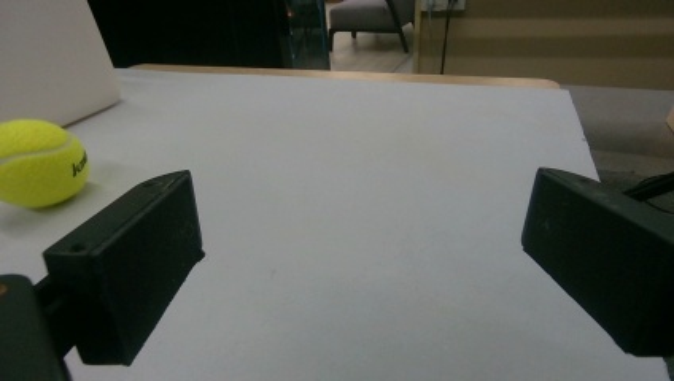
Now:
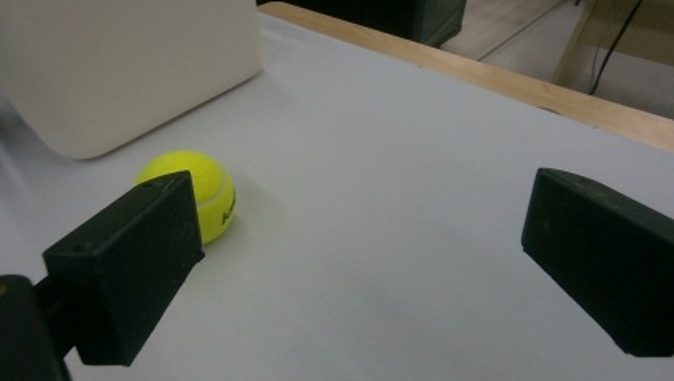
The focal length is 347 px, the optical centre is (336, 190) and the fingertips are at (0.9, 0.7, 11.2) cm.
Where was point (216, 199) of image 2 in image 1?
[63, 149]
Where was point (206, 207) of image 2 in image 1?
[51, 154]
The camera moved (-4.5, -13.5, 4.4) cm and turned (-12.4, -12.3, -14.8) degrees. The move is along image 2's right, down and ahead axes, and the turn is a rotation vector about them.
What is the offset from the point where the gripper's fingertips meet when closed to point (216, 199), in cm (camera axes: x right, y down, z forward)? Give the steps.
Same point in image 1: (63, 149)
Lens distortion: small
With the camera's turn undone = (63, 149) rotated by (12.4, 12.3, 14.8) degrees = (180, 24)
Disparity in y = 24 - 199 = -175 px
Pixels from centre = 24 - 190 = -166 px
Depth = (focal length * move down - pixels from centre * move ahead) / disparity = (347 * (-13.5) - (-166) * 4.4) / (-175) = (-4684.5 - (-730.4)) / (-175) = -3954.1 / (-175) = 22.6 cm
Right of the camera = (x - centre x) * depth / focal length = (216 - 336) * 22.6 / 347 = -7.8 cm
Down from the camera = (y - centre y) * depth / focal length = (199 - 190) * 22.6 / 347 = 0.6 cm
From the fingertips = (right, down, depth) - fingertips = (-7.8, 0.6, 22.6) - (0.9, 0.7, 11.2) = (-8.7, -0.1, 11.4) cm
Between the fingers? no
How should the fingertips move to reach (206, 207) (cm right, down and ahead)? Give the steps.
Same point in image 1: (51, 154)
Lens distortion: small
With the camera's turn undone = (51, 154) rotated by (12.4, 12.3, 14.8) degrees = (170, 27)
Disparity in y = 27 - 207 = -180 px
Pixels from centre = 27 - 190 = -163 px
Depth = (focal length * move down - pixels from centre * move ahead) / disparity = (347 * (-13.5) - (-163) * 4.4) / (-180) = (-4684.5 - (-717.2)) / (-180) = -3967.3 / (-180) = 22.0 cm
Right of the camera = (x - centre x) * depth / focal length = (206 - 336) * 22.0 / 347 = -8.2 cm
Down from the camera = (y - centre y) * depth / focal length = (207 - 190) * 22.0 / 347 = 1.1 cm
From the fingertips = (right, down, depth) - fingertips = (-8.2, 1.1, 22.0) - (0.9, 0.7, 11.2) = (-9.1, 0.4, 10.8) cm
Between the fingers? no
